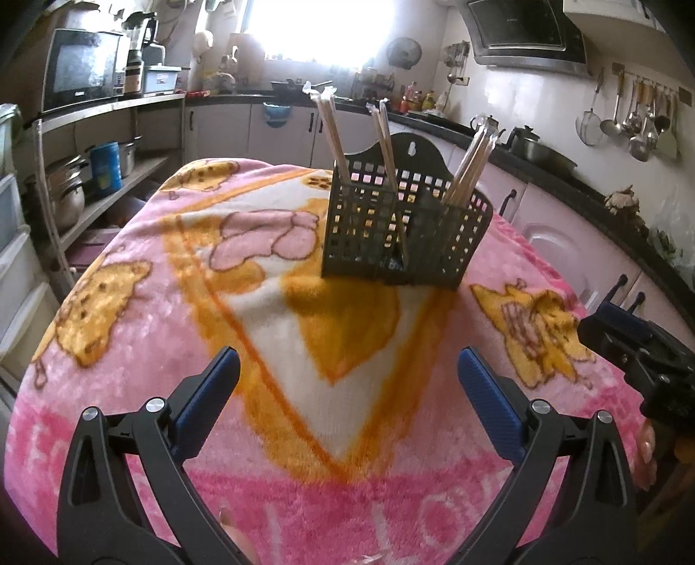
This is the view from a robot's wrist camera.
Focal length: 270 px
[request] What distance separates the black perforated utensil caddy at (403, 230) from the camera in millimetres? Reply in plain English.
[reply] The picture puts the black perforated utensil caddy at (403, 230) at a depth of 271 millimeters.
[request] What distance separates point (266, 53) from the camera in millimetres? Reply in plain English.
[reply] The picture puts point (266, 53) at a depth of 1463 millimeters.
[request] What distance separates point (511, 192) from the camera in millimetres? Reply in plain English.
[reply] The picture puts point (511, 192) at a depth of 619 millimeters.
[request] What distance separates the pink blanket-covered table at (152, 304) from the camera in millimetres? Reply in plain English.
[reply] The picture puts the pink blanket-covered table at (152, 304) at a depth of 211 millimeters.
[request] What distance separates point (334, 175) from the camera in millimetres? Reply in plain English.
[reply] The picture puts point (334, 175) at a depth of 236 millimeters.
